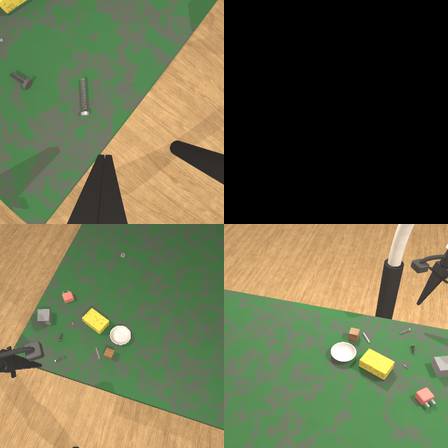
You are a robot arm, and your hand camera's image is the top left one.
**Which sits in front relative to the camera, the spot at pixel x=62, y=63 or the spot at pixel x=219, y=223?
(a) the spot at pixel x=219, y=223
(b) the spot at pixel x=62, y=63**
b

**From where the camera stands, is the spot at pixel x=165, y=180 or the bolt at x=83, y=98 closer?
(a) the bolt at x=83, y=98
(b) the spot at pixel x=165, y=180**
a

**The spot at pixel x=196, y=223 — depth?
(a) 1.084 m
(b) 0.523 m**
a

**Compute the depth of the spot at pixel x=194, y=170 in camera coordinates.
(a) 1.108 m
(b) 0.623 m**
a

